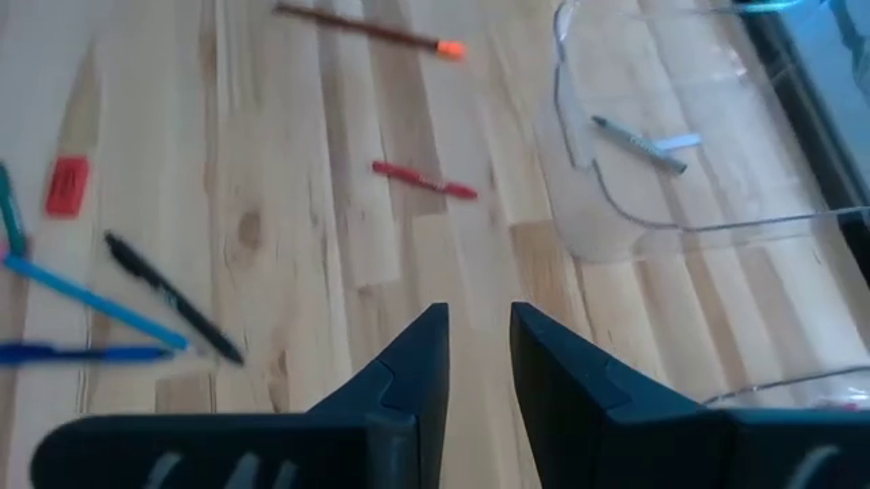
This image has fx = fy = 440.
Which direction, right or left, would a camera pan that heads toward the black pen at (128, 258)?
left
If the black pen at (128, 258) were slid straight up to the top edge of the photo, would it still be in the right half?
no
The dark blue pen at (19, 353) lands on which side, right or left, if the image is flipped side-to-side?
right
